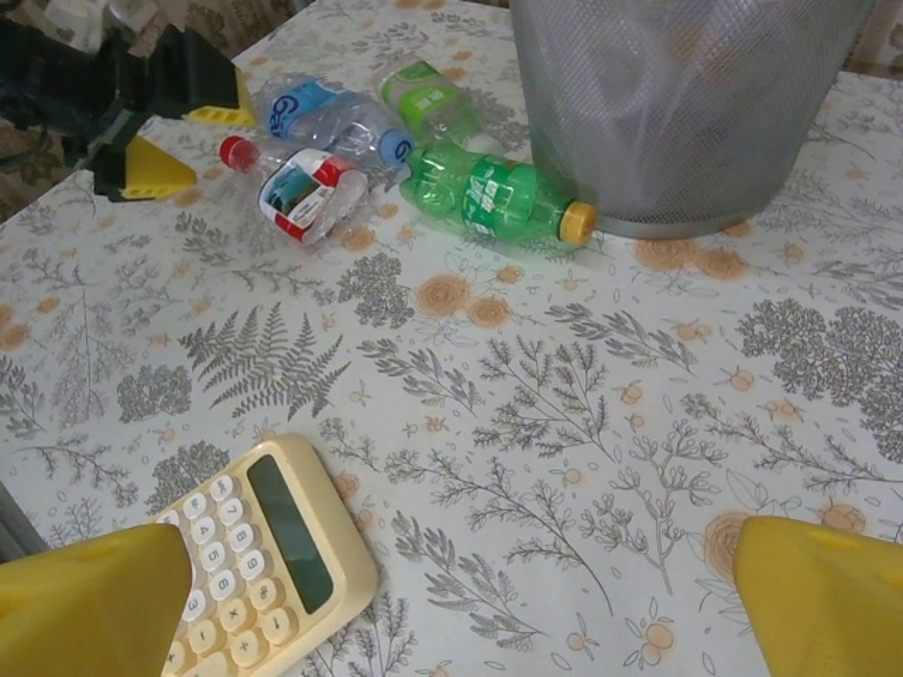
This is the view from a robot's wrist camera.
If the green bottle @ x=490, y=193 moves to the left, does it get farther from the gripper? (Y/N)
N
Is the green bottle @ x=490, y=193 to the left or right of the red-capped bottle @ x=308, y=189 in the image?
right
